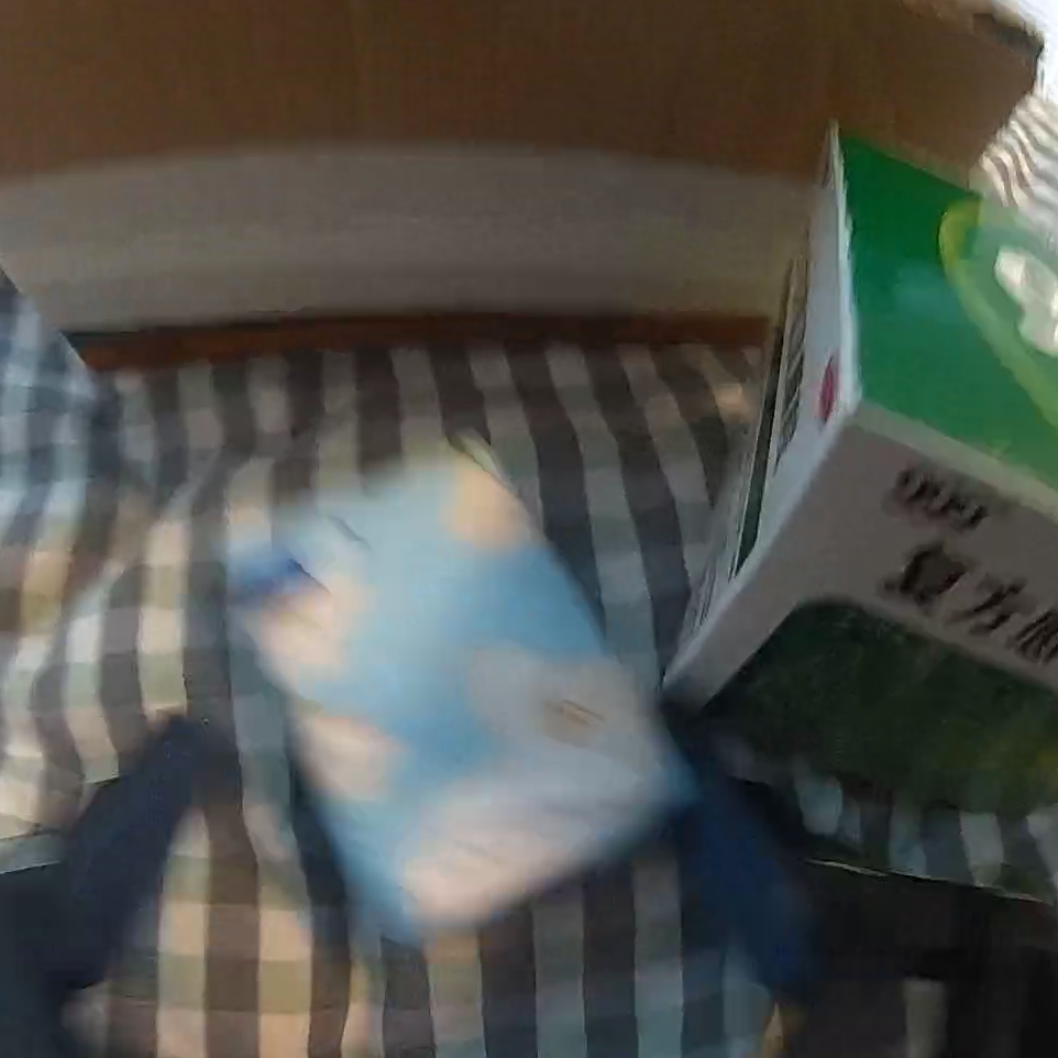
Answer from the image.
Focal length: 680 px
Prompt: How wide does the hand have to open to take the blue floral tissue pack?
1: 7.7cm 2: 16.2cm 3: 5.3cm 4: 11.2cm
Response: 3

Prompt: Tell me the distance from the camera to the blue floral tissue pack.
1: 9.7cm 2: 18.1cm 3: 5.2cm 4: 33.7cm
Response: 1

